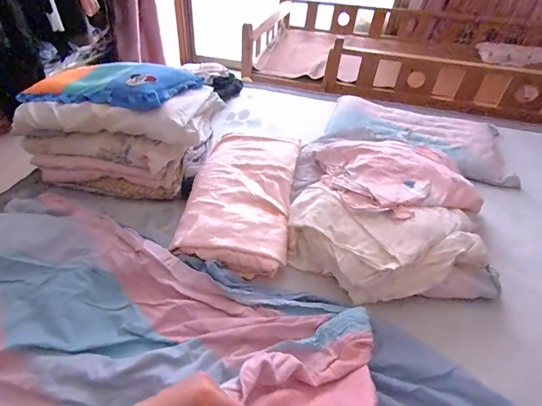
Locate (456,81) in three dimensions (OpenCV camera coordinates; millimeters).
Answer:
(839, -558, 1633)

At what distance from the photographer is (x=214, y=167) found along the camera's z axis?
3.300ft

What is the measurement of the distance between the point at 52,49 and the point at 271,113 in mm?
1415

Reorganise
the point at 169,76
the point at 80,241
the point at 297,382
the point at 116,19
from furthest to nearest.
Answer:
the point at 116,19 > the point at 169,76 > the point at 80,241 > the point at 297,382

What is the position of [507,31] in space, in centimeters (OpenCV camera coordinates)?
(143.6, -104.8, 221.2)

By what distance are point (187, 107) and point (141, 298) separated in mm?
531

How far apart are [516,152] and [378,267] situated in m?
0.92

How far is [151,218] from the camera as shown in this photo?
937 millimetres

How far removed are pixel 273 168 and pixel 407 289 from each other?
18.89 inches

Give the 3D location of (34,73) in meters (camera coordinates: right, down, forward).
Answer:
(-1.400, -0.768, 1.896)

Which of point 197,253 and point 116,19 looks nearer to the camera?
point 197,253

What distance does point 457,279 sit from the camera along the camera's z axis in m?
0.81

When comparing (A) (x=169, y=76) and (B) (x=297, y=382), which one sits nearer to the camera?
(B) (x=297, y=382)

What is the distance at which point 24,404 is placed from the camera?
1.812ft

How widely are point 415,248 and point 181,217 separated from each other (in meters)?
0.57

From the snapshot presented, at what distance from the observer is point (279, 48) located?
2191 mm

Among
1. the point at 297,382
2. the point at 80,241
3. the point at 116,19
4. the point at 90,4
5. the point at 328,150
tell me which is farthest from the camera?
the point at 116,19

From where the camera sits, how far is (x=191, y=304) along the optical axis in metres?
0.74

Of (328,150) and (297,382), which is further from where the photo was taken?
(328,150)

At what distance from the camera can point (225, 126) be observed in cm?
136.6

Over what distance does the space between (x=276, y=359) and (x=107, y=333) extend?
352 millimetres

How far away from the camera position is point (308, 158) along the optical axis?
44.61 inches

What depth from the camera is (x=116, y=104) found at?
0.86 meters
